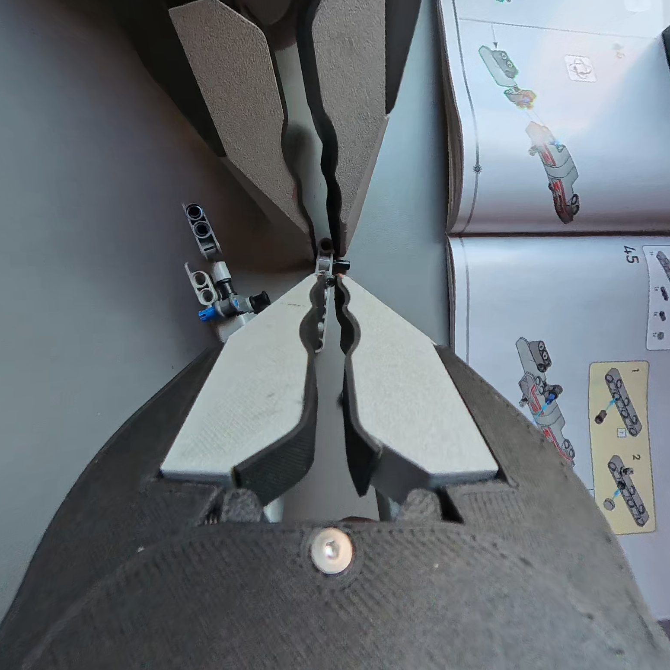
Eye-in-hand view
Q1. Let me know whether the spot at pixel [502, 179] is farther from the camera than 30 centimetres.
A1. No

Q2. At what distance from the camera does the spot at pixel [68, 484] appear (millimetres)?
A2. Around 166 millimetres.

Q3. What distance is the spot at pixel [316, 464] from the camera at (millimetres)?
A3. Roughly 174 millimetres from the viewpoint.

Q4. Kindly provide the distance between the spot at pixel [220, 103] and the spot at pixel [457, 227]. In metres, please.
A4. The distance is about 0.117 metres.

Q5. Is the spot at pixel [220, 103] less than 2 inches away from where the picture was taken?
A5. No

